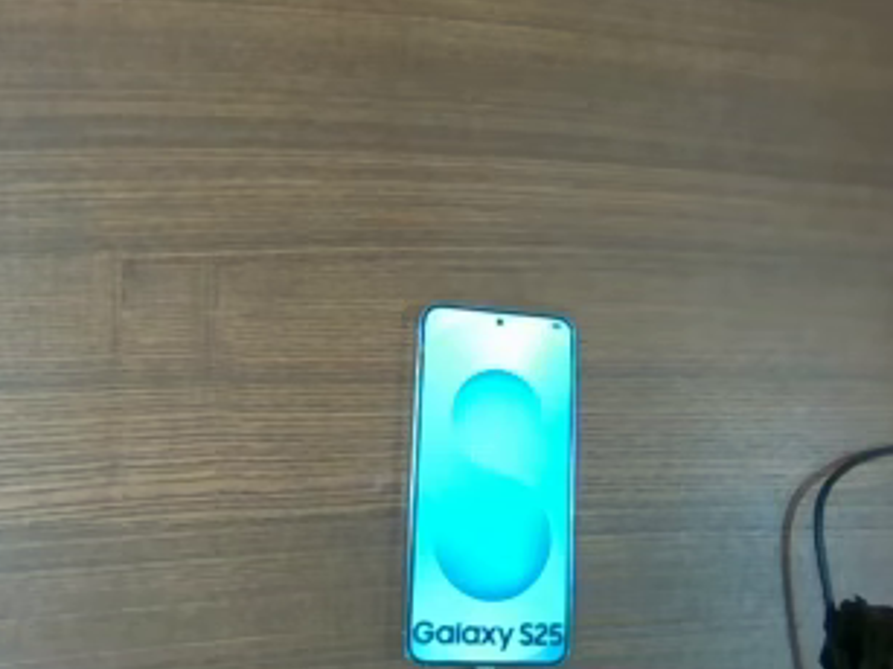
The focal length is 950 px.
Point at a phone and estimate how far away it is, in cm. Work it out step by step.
Position in the image: (495, 370)
Opposite edges: (488, 665), (496, 311)
Apparent size = sqrt((496 - 488)^2 + (665 - 311)^2) = 354 px
Actual size ≈ 14.6 cm
Depth = focal length * actual size / apparent size = 950 * 14.6 / 354 = 39.2 cm
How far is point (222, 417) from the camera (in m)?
0.377
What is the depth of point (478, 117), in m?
0.432
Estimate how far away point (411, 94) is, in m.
0.425
